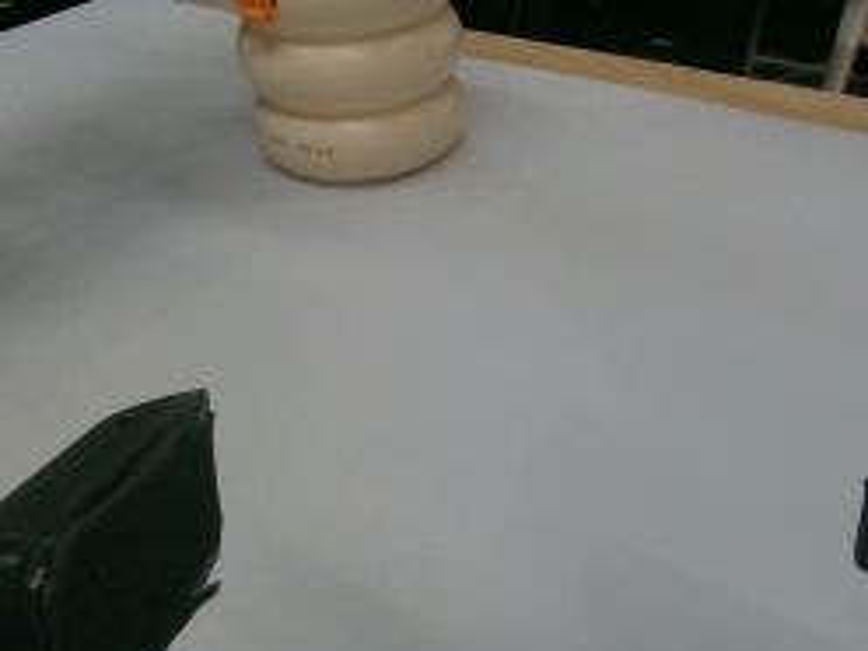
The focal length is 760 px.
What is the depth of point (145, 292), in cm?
29.4
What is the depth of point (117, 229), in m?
0.331
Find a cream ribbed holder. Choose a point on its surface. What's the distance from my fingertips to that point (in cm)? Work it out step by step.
Where the fingertips would meet: at (520, 436), depth: about 11.2 cm
Cream ribbed holder: at (351, 33), depth: about 30.5 cm
Ahead = object depth - fingertip depth = 30.5 - 11.2 = 19.3 cm
Right of the fingertips: about -5.3 cm
Down from the fingertips: about -15.1 cm
Distance = sqrt(ahead^2 + right^2 + down^2) = sqrt(19.3^2 + (-5.3)^2 + (-15.1)^2) = 25.1 cm
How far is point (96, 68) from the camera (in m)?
0.481
